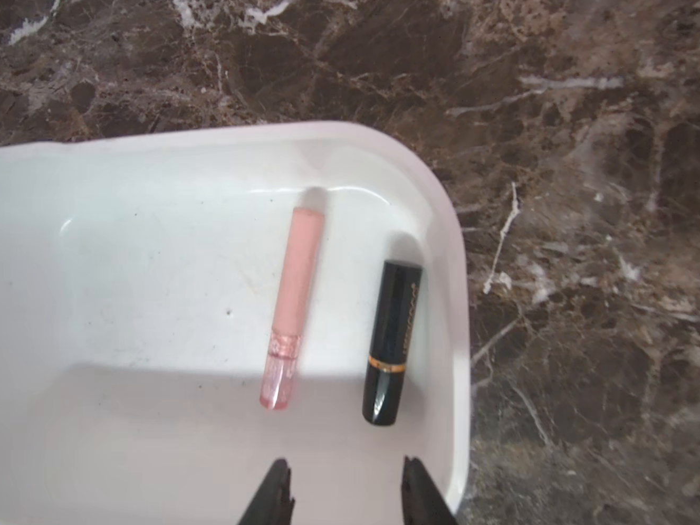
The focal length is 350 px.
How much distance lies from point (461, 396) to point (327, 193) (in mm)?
111

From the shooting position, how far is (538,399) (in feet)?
0.640

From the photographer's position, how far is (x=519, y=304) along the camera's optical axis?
7.45 inches

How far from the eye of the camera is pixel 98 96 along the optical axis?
0.669 ft

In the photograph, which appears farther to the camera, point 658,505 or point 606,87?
point 658,505

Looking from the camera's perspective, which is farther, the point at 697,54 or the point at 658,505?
the point at 658,505

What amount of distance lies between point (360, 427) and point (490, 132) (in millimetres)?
161

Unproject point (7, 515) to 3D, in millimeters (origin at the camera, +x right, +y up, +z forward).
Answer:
(-162, -110, 170)

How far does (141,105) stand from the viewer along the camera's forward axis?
0.201m

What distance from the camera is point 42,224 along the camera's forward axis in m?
0.203

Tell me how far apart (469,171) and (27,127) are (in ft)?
0.873

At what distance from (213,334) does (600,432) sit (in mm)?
217

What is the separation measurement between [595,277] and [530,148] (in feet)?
0.228

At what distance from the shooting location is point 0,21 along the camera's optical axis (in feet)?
0.676

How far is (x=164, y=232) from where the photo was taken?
20.6 cm

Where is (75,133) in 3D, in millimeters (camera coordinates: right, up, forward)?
(-167, 73, 209)

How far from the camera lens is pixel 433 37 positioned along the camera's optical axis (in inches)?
6.97

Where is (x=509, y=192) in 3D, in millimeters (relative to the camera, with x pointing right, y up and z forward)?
(82, 34, 182)

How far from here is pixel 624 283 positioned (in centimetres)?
18.2

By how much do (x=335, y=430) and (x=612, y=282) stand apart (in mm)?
161
